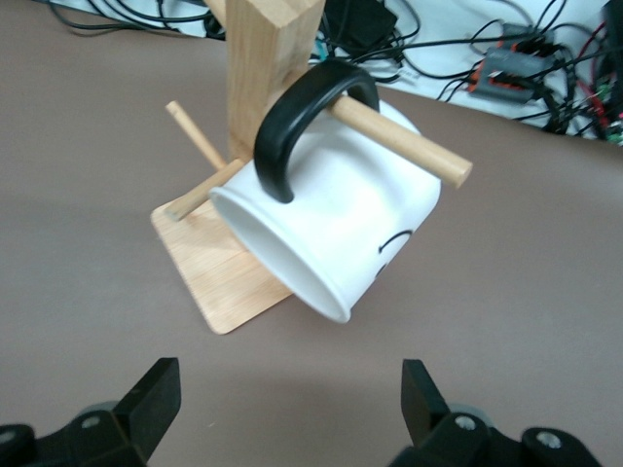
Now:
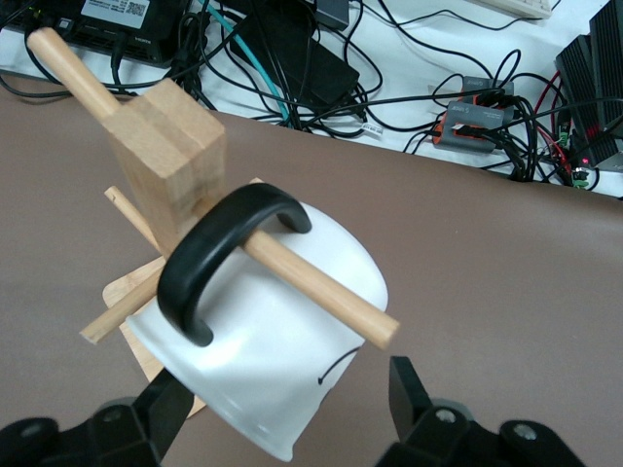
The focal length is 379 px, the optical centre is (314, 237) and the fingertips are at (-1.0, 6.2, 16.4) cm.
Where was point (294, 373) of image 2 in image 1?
[361, 235]
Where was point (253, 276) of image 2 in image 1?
[329, 150]
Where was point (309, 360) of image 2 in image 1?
[374, 226]
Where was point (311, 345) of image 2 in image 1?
[376, 214]
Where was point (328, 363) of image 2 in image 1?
[388, 234]
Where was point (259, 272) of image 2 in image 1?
[335, 146]
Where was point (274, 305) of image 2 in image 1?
[348, 173]
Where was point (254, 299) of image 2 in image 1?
[330, 167]
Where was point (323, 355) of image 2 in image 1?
[385, 225]
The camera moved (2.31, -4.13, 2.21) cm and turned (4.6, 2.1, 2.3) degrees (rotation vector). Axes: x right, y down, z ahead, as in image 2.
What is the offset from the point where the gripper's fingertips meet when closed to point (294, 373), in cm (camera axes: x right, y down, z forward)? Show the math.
Same point in image 1: (361, 235)
Lens distortion: small
Corrected for the turn = (361, 235) rotated by (-4.6, -2.1, -2.3) degrees = (348, 264)
Parallax in y = 264 - 373 = -109 px
Pixels from centre = 264 - 237 = 27 px
Depth = (focal length * move down - pixels from centre * move ahead) / parallax = (379 * (-4.13) - 27 * 2.21) / (-109) = (-1565.27 - 59.67) / (-109) = -1624.94 / (-109) = 14.9 cm
Right of the camera = (x - centre x) * depth / focal length = (294 - 314) * 14.9 / 379 = -0.8 cm
Down from the camera = (y - centre y) * depth / focal length = (373 - 237) * 14.9 / 379 = 5.3 cm
Offset = (right, down, depth) - fingertips = (-0.8, 5.3, 14.9) - (-1.0, 6.2, 16.4) = (0.2, -0.9, -1.5) cm
Between the fingers? yes
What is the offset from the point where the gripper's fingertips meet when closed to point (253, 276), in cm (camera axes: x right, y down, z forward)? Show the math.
Same point in image 1: (329, 150)
Lens distortion: small
Corrected for the turn = (329, 150) rotated by (-4.6, -2.1, -2.3) degrees = (312, 181)
Parallax in y = 181 - 276 = -95 px
Pixels from centre = 181 - 237 = -56 px
Depth = (focal length * move down - pixels from centre * move ahead) / parallax = (379 * (-4.13) - (-56) * 2.21) / (-95) = (-1565.27 - (-123.76)) / (-95) = -1441.51 / (-95) = 15.2 cm
Right of the camera = (x - centre x) * depth / focal length = (253 - 314) * 15.2 / 379 = -2.4 cm
Down from the camera = (y - centre y) * depth / focal length = (276 - 237) * 15.2 / 379 = 1.6 cm
Offset = (right, down, depth) - fingertips = (-2.4, 1.6, 15.2) - (-1.0, 6.2, 16.4) = (-1.4, -4.6, -1.2) cm
Between the fingers? no
